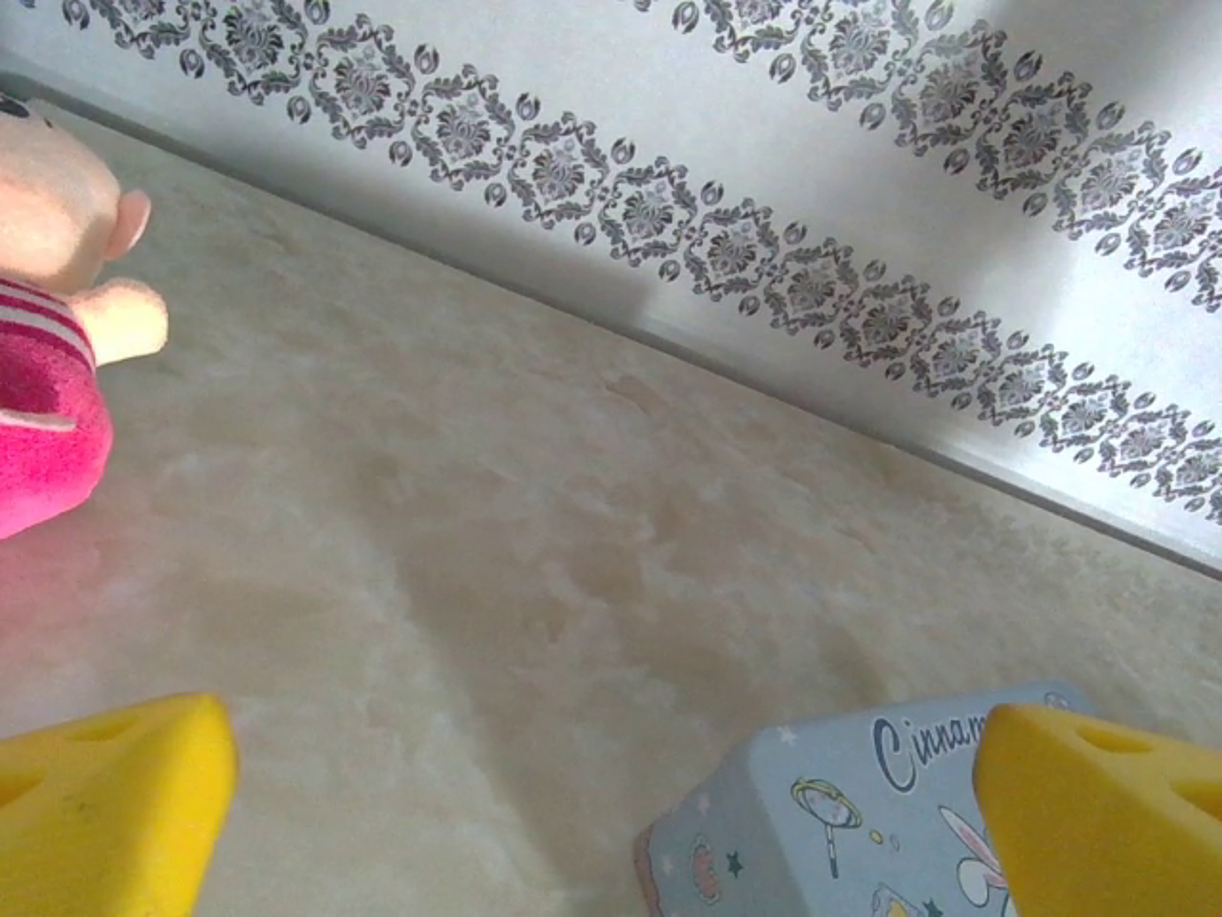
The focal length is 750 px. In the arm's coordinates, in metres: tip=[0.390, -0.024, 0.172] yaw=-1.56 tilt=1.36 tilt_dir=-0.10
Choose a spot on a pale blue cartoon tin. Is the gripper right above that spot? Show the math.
Pale blue cartoon tin: pixel (846, 816)
Going straight down, the gripper lands: below the picture
Offset right in the picture ~ 0.112 m
Offset up in the picture ~ 0.047 m
Picture right, in the arm's axes = (cos(yaw), sin(yaw)) = (cos(-1.56), sin(-1.56)) = (0.011, -1.000)
Picture up, in the arm's axes = (-sin(yaw), cos(yaw)) = (1.000, 0.011)
Move = offset right * picture right + offset up * picture up = 0.112 * (0.011, -1.000) + 0.047 * (1.000, 0.011) = (0.048, -0.111) m
Goal = tip + move = (0.390, -0.024) + (0.048, -0.111) = (0.438, -0.135) m
Length of the move = sqrt(0.048**2 + (-0.111)**2) = 0.121 m
Lined up (within 0.02 m)? 0.121 >= 0.02, so no
